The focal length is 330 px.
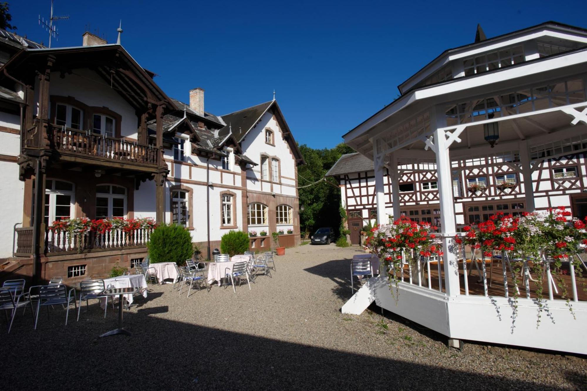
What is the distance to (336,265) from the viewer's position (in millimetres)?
13109

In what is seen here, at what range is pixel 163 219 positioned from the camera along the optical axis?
12.3 meters

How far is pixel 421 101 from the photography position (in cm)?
490

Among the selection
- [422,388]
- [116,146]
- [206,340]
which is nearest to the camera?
[422,388]

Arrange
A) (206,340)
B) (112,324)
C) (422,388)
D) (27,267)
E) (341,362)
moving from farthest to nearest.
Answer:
(27,267)
(112,324)
(206,340)
(341,362)
(422,388)

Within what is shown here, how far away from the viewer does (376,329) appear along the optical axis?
208 inches

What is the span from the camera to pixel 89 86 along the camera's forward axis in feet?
38.5

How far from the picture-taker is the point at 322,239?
81.7ft

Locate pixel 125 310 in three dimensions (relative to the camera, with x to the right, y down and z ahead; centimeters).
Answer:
(-358, 245, 712)

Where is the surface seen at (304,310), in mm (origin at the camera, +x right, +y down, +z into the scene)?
(216, 2265, 6559)

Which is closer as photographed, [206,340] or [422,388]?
[422,388]

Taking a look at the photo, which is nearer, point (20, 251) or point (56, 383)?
point (56, 383)

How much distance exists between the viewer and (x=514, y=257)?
405 cm

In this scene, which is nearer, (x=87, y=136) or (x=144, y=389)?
(x=144, y=389)

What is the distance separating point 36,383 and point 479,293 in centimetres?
566

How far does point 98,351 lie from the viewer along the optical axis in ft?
15.8

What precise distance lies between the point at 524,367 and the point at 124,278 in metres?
7.07

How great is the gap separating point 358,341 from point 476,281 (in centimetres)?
236

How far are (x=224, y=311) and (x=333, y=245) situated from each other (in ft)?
59.8

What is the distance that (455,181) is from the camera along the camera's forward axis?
19.3 metres

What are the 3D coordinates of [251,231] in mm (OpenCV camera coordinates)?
(-2389, 2017, 18812)

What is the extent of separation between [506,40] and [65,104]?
12.3 metres

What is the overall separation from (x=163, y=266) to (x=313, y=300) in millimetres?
5160
